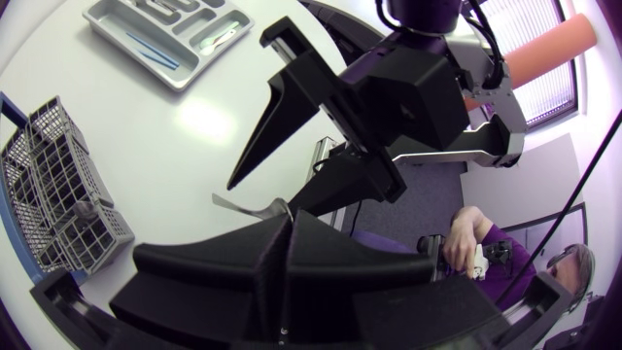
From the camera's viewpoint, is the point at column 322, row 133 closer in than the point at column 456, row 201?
yes
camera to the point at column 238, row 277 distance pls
3.8 cm
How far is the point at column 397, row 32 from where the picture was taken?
13.3 cm
